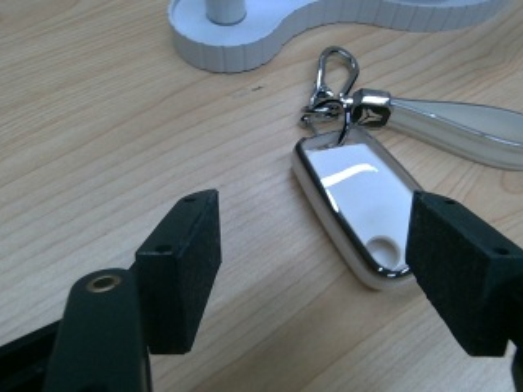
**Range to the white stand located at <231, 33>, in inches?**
6.8 in.

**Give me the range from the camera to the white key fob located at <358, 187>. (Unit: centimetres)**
13.7 cm.

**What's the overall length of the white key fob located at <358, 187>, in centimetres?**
6.2 cm.

